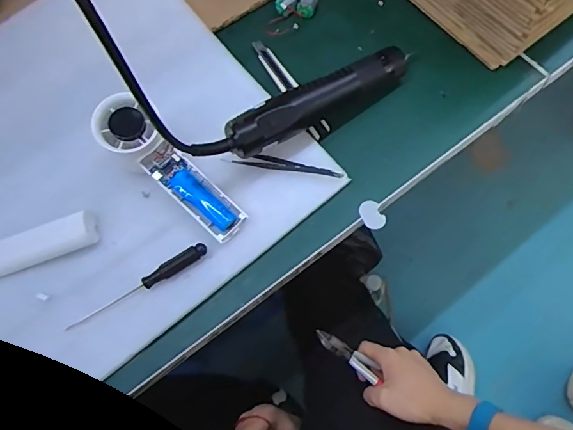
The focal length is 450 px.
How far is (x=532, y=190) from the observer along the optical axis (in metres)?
1.161

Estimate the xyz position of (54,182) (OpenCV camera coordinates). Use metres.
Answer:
(-0.227, -0.032, 0.459)

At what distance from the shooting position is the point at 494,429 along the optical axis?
419mm

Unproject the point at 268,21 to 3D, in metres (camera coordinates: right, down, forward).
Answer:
(-0.019, -0.217, 0.509)

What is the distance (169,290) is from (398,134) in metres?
0.264

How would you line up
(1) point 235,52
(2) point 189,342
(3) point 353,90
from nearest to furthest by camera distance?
(2) point 189,342 → (3) point 353,90 → (1) point 235,52

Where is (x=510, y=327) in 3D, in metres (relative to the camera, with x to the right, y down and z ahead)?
(0.545, 0.275, 1.070)

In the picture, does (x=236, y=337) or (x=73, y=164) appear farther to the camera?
(x=236, y=337)

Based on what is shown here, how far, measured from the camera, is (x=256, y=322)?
1.069 m

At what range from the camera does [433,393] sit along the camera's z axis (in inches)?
18.62

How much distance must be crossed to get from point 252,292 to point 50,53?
0.353 metres

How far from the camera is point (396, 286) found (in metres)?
1.132

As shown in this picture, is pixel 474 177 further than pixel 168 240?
Yes

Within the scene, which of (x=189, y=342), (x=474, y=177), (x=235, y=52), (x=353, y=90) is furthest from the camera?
(x=474, y=177)

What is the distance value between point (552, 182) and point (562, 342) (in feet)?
1.347

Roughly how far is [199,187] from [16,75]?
0.271 meters

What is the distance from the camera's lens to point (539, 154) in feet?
3.976

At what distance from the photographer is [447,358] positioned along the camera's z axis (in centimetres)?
94.9

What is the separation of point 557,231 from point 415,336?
0.444m

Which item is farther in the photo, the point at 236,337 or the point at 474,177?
the point at 474,177

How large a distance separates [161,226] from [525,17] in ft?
1.285

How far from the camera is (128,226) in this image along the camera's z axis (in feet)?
1.409

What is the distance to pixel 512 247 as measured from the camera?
1081 millimetres
